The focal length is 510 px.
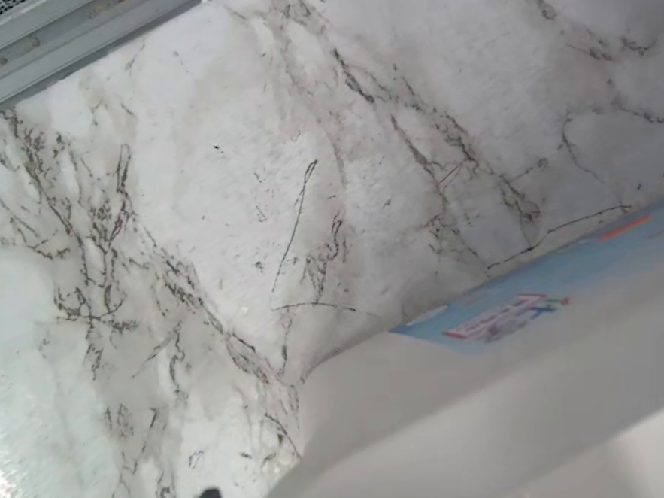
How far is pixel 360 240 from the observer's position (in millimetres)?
242

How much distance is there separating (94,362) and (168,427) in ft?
0.142

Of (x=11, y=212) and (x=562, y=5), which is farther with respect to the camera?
(x=562, y=5)

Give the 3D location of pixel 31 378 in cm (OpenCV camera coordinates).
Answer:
(-13.5, 5.4, 21.5)

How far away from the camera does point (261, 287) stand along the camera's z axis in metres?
0.233

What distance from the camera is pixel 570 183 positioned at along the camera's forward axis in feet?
0.855

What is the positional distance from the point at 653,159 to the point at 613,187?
2.5 centimetres

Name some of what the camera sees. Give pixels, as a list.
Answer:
- white tub (447, 417)

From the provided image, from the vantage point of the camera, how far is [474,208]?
0.252m

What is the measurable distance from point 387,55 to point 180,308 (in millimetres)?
151

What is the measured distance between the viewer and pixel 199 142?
0.230 metres

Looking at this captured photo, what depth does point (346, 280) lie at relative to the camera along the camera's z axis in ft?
0.788

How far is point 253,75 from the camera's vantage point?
0.235m

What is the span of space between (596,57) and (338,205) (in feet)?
0.495

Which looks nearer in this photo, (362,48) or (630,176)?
(362,48)

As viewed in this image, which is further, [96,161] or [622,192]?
[622,192]

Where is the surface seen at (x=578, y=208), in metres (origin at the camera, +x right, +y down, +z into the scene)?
(0.120, -0.019, 0.261)

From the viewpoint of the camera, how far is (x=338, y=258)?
0.240 meters
